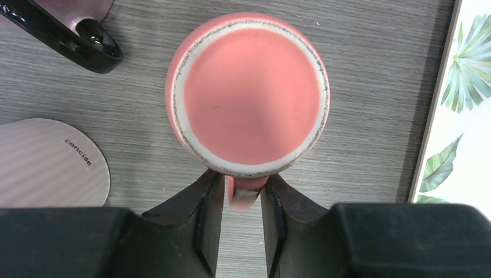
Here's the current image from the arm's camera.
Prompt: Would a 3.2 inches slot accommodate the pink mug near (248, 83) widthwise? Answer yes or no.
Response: Yes

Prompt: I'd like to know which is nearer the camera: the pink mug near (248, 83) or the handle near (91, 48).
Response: The pink mug

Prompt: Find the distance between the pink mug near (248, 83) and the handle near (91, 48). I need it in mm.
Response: 97 millimeters

